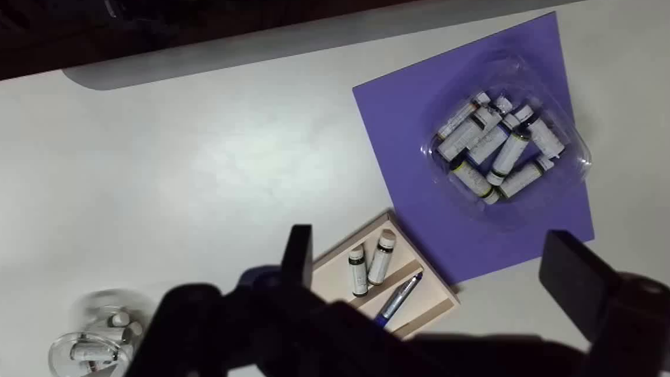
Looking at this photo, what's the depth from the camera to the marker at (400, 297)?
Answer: about 63.2 cm
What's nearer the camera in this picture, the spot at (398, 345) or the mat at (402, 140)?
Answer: the spot at (398, 345)
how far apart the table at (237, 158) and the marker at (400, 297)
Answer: about 31.1 cm
